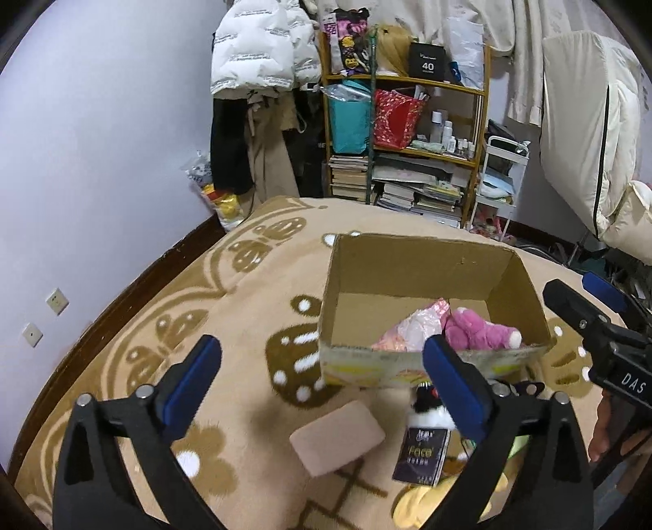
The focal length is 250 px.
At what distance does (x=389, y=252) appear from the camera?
0.296 metres

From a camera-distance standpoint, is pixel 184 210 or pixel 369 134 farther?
pixel 184 210

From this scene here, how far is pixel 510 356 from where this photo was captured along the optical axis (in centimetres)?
17.9

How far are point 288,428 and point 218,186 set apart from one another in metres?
1.061

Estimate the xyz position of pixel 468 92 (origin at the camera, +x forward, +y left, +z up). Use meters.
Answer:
(0.698, -0.587, 0.694)

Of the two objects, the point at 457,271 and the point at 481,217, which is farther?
the point at 481,217

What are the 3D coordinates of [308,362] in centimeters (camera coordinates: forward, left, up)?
(28.9, 1.7, -11.6)

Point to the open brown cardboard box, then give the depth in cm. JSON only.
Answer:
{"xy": [412, 265], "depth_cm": 30.6}

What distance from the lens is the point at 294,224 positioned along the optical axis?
0.536 meters

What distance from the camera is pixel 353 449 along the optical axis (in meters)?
0.176

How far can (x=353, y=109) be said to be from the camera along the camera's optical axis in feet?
2.807

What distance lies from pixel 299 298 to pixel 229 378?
151 millimetres

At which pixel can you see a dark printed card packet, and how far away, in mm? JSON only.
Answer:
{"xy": [423, 457], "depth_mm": 178}

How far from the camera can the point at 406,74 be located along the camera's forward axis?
0.779m

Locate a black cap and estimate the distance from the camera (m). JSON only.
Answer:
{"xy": [426, 408], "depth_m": 0.211}

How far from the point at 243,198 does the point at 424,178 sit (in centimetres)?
85.0

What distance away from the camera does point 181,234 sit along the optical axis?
1.126 meters

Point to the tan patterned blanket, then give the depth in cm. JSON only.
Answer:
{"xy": [228, 310], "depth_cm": 34.9}

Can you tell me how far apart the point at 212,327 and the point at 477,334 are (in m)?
0.341

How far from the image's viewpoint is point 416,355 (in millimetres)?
186

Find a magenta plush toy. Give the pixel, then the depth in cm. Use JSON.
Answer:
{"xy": [477, 330], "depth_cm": 23.5}

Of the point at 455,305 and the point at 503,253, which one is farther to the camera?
the point at 455,305

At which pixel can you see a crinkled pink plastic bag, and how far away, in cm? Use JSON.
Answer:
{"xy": [408, 330], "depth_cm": 27.5}
